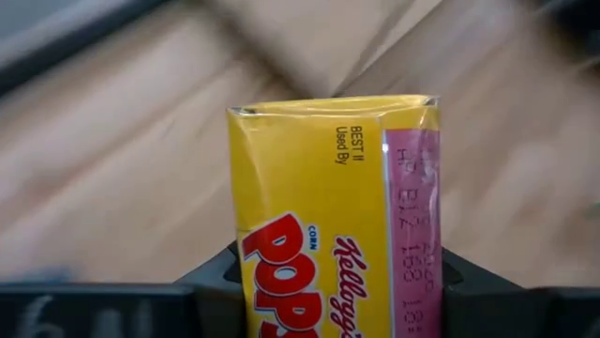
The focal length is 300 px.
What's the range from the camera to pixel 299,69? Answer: Around 30.6 centimetres.
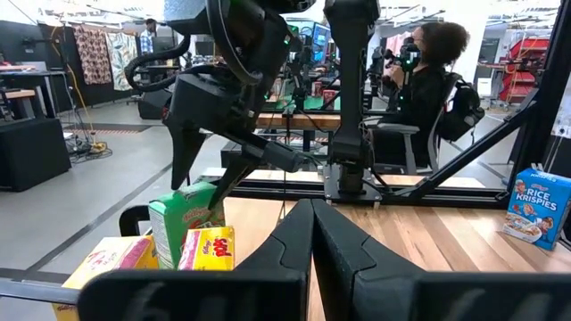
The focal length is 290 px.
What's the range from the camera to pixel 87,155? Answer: Around 350.4 centimetres.
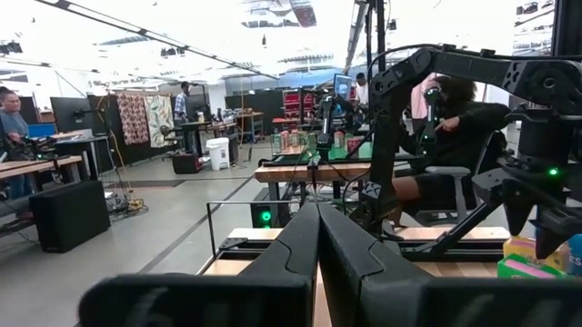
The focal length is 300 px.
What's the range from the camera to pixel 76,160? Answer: Around 335.8 centimetres.
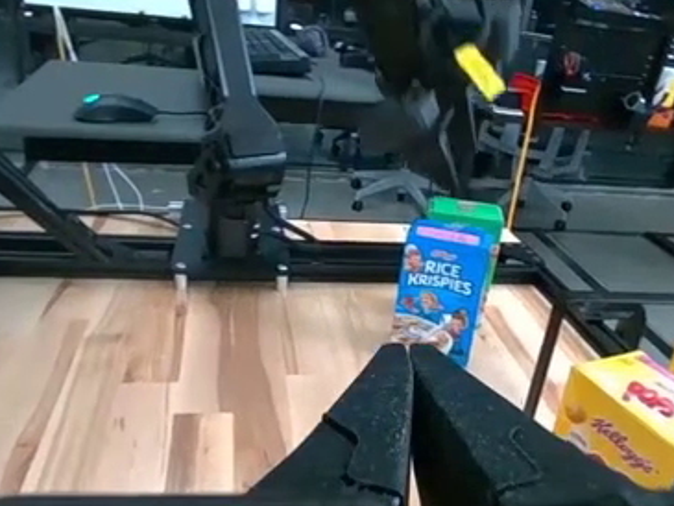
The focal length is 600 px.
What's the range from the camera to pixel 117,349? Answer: Around 53.5 centimetres.
